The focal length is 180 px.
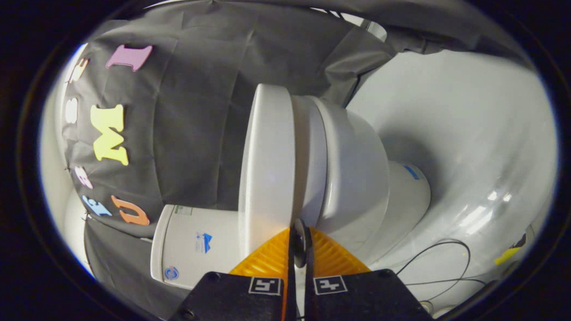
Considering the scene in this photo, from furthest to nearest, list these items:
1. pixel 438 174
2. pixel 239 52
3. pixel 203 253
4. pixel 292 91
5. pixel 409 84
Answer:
pixel 292 91 → pixel 239 52 → pixel 409 84 → pixel 203 253 → pixel 438 174

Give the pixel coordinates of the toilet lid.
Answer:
(267, 168)

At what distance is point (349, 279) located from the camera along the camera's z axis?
0.205ft

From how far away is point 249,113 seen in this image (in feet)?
2.958

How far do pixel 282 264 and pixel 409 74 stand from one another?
76.0cm

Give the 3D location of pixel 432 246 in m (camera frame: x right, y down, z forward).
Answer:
(0.393, 0.277, 0.285)

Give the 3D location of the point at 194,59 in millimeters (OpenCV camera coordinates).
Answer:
(-468, -568, 632)

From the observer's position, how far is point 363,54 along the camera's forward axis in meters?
0.632

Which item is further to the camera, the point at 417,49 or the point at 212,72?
the point at 212,72

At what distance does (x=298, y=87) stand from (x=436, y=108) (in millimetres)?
696

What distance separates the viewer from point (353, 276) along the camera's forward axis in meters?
0.064

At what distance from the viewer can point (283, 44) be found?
26.27 inches

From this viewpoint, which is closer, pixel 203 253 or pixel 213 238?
pixel 203 253

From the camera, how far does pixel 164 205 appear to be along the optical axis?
982mm

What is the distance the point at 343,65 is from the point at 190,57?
78.5 centimetres

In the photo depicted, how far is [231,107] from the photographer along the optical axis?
0.855 metres

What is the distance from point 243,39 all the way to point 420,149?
918 mm

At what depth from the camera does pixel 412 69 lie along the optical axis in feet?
1.457
